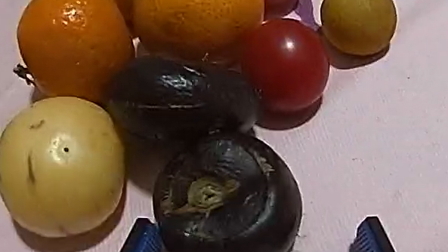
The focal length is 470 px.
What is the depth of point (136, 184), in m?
0.14
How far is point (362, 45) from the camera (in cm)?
16.4
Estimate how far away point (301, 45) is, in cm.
14.3
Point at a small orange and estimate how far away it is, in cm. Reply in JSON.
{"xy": [75, 41], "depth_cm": 13.7}
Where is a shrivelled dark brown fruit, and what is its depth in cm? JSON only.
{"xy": [227, 198], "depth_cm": 11.5}
